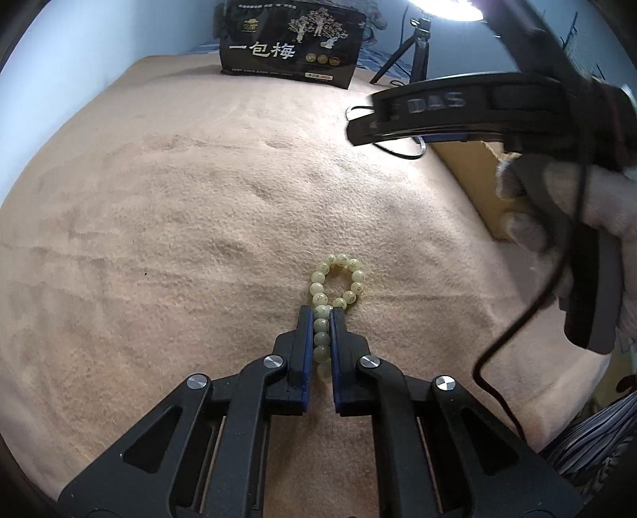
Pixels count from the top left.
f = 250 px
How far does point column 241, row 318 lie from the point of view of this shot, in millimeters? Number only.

119

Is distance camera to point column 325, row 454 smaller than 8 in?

yes

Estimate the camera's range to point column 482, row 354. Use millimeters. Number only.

131

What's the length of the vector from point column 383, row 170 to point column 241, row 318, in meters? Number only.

0.18

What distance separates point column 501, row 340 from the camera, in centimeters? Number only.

14

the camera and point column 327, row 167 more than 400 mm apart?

no

